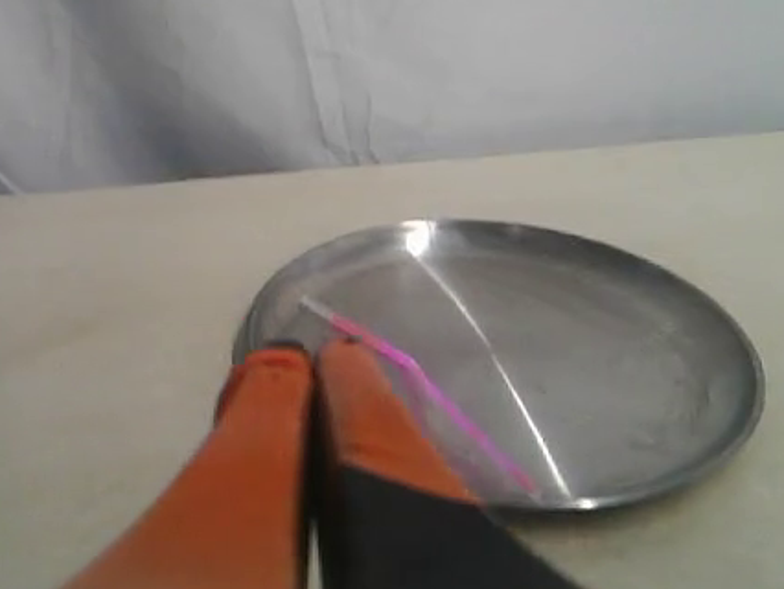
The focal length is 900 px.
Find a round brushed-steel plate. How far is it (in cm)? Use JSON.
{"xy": [591, 363], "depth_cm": 46.5}
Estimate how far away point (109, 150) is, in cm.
72.3
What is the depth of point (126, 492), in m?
0.384
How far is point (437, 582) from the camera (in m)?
0.065
